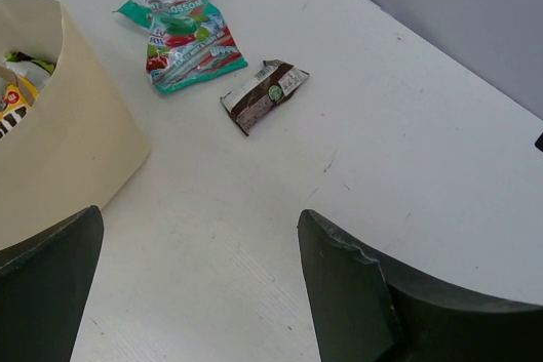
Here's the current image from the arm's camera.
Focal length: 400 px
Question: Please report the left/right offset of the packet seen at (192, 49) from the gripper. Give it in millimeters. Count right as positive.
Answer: -27

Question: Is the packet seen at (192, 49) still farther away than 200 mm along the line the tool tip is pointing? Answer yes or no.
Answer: yes

